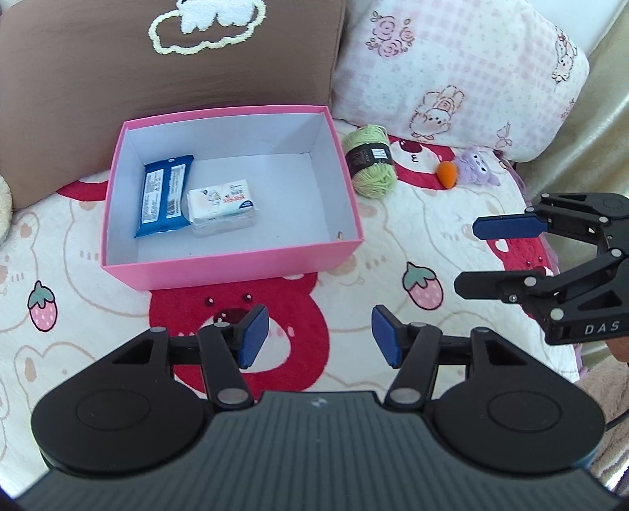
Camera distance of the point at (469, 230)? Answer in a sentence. Measured from the camera, the point at (469, 230) is 48.9 centimeters away.
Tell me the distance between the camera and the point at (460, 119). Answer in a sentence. The z-distance from the camera to the point at (460, 119) is 50.8 centimeters.
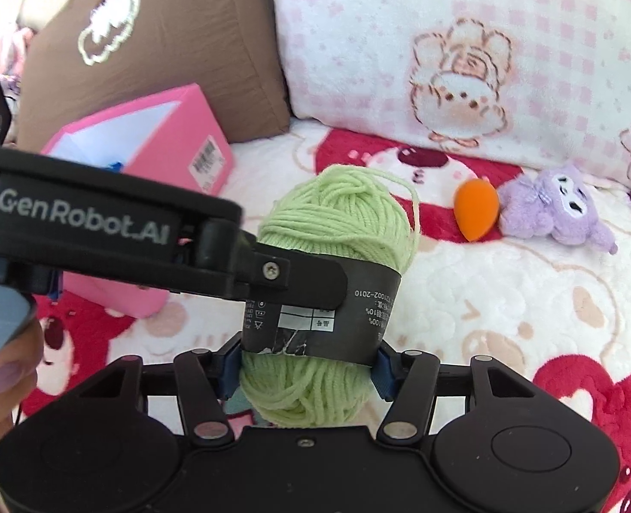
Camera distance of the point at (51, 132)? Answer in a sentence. Measured from the camera, the point at (51, 132) is 38.6 centimeters away.
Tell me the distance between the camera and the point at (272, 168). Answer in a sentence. The z-distance from the camera to the point at (272, 168) is 33.5 centimeters.
